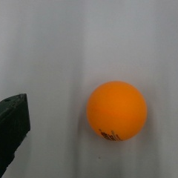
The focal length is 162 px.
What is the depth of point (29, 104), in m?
0.142
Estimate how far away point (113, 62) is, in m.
0.139
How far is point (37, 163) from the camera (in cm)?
13.5
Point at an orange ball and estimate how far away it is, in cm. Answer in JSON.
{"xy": [116, 110], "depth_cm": 9.7}
